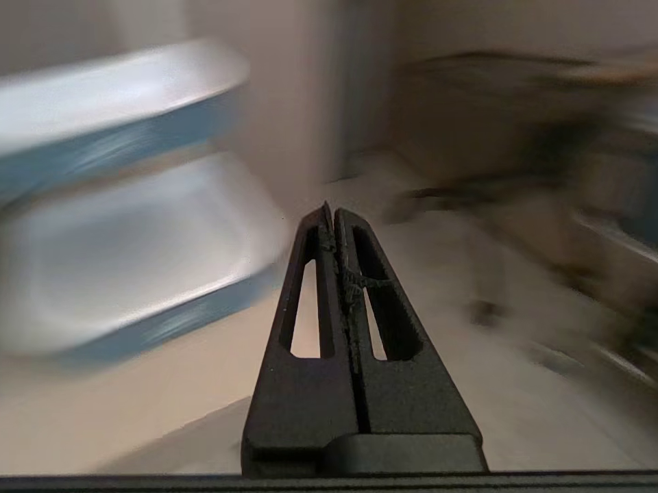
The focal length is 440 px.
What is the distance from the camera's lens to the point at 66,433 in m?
0.46

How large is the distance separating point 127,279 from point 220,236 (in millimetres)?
159

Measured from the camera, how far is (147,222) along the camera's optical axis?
0.75 m

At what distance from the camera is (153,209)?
78.5 cm

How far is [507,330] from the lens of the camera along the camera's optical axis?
5.746 feet

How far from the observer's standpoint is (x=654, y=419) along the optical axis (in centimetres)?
152.6

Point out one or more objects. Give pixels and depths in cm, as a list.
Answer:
- blue trays [81,206]: 75.0 cm

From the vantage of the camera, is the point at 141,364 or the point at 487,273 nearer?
the point at 141,364

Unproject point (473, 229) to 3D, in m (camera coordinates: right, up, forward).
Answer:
(0.683, 0.081, 2.178)

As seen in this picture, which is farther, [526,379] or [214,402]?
[526,379]

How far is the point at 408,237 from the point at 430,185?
34.6cm

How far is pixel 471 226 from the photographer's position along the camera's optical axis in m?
2.19

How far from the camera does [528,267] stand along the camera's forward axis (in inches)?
78.94

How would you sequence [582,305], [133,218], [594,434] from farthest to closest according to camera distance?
1. [582,305]
2. [594,434]
3. [133,218]

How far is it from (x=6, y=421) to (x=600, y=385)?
1.74 meters

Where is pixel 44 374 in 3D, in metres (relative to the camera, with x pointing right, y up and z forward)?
(-0.343, -0.154, 0.514)

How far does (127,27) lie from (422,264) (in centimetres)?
147.2

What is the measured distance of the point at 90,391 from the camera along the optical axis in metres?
0.50
